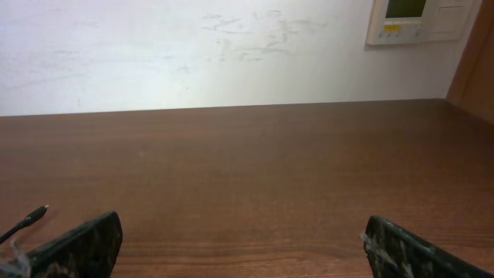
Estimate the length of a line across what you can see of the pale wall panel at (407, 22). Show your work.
Actual span ≈ 21.6 cm
Edges: (369, 22), (465, 22)
Span in pixels = 465 - 369 = 96 px
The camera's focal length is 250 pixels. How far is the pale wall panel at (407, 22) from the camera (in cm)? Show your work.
Depth = focal length × actual span / span in pixels = 250 × 21.6 / 96 = 56.2 cm
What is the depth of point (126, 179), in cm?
39.1
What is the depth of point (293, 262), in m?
0.26
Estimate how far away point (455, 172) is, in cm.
38.4
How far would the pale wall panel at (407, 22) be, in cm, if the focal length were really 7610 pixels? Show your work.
Depth = focal length × actual span / span in pixels = 7610 × 21.6 / 96 = 1712.2 cm
